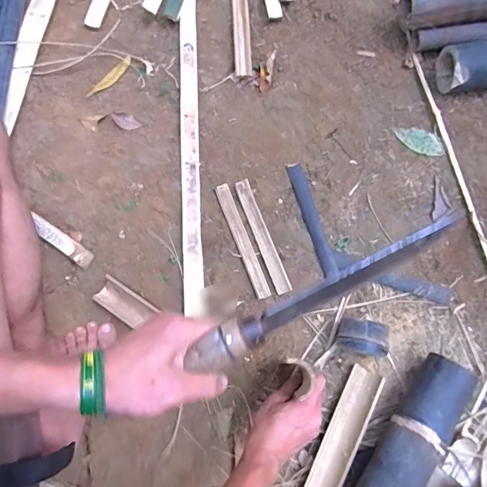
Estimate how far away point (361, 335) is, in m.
0.647
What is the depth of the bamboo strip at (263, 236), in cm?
76.1
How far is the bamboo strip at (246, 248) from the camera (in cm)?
76.2
